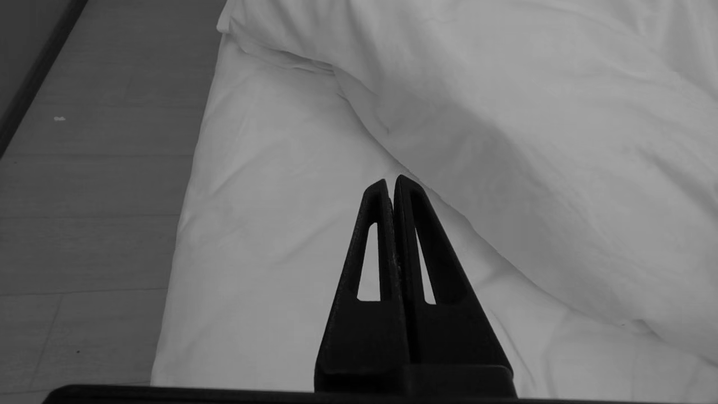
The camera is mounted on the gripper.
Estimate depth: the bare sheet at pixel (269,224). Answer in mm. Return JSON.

{"value_mm": 322}

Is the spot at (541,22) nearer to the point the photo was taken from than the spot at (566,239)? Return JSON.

{"value": false}

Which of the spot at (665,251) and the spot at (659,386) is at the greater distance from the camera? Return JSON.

{"value": "spot at (659,386)"}

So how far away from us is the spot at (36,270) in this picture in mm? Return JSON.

{"value_mm": 806}

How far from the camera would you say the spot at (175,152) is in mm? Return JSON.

{"value_mm": 1018}

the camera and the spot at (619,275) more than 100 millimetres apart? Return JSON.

{"value": true}

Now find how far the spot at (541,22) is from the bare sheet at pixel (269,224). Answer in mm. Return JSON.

{"value_mm": 297}

